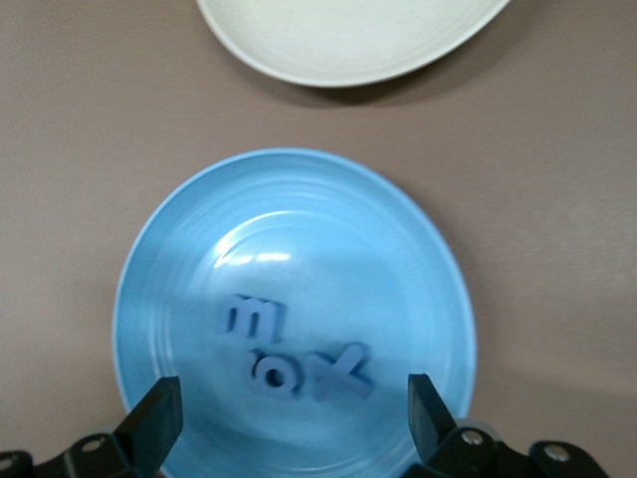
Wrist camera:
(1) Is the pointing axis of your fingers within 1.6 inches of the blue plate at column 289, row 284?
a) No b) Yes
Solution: b
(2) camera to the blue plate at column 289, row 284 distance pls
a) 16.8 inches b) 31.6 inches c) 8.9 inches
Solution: c
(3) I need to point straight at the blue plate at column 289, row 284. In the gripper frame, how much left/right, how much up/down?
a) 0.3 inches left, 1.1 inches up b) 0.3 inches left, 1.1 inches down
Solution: a
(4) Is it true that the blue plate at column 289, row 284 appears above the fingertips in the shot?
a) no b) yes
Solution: b
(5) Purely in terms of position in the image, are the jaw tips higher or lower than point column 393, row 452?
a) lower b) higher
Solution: b
